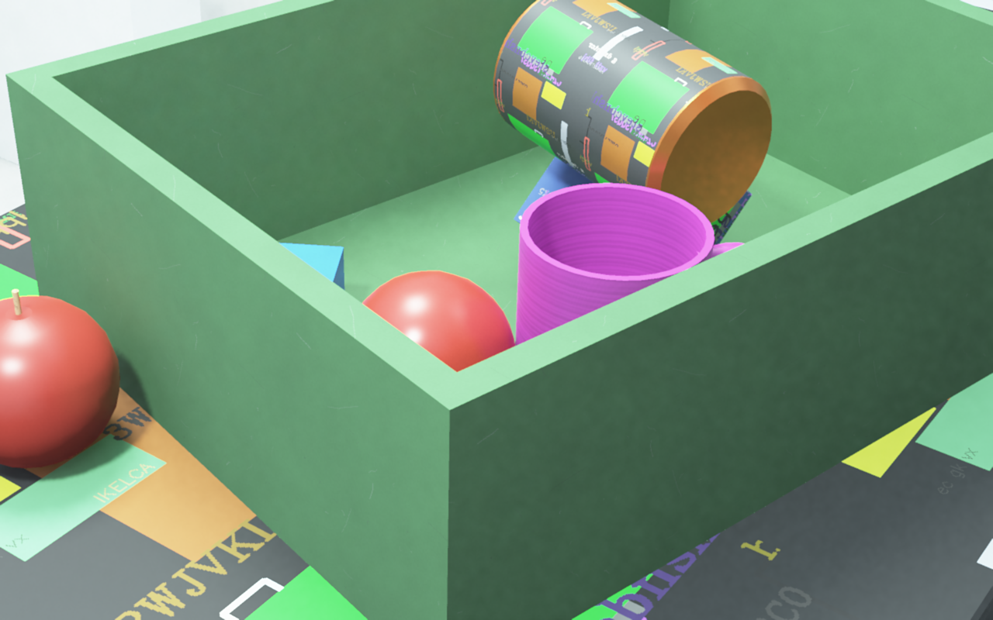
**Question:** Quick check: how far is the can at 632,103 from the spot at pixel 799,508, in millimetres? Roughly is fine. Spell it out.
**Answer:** one hundred seventy-nine millimetres

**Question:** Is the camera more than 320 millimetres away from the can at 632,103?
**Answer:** yes

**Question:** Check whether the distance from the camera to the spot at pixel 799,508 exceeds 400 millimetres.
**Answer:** yes

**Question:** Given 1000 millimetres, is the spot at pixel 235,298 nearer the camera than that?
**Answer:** yes

